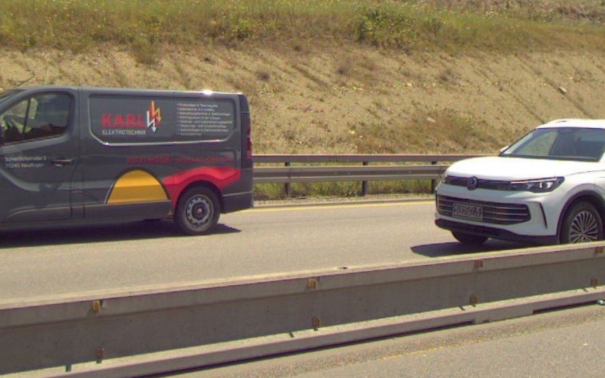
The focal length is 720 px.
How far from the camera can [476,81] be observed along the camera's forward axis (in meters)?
27.7

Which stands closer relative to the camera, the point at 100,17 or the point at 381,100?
the point at 100,17

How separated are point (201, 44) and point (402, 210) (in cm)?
1186

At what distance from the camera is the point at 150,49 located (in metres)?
20.7

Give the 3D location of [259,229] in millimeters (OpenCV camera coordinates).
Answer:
(-605, 535, 10032)

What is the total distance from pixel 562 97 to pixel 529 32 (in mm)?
6178

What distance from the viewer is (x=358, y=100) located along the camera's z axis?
2280 cm

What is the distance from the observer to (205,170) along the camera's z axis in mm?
9760

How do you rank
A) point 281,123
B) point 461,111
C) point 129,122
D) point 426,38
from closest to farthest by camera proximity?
point 129,122 → point 281,123 → point 461,111 → point 426,38

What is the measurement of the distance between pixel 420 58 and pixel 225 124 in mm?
18876

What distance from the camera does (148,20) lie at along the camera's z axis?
21.8 metres

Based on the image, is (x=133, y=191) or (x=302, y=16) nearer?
(x=133, y=191)

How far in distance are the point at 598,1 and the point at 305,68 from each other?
4104 centimetres

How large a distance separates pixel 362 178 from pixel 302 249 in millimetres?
7480

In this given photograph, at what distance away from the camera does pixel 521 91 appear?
28526mm

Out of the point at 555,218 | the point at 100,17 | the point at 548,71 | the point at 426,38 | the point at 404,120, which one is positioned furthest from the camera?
the point at 548,71

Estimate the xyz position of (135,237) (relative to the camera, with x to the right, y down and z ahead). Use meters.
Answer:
(-2.12, 0.58, 9.05)

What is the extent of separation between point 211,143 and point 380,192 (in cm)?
585

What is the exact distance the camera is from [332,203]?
13.2 meters

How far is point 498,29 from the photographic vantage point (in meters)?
33.1

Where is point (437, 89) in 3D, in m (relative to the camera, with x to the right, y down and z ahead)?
(4.83, -3.46, 25.84)

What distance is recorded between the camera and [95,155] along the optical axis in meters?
8.91

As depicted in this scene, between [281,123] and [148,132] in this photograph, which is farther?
[281,123]
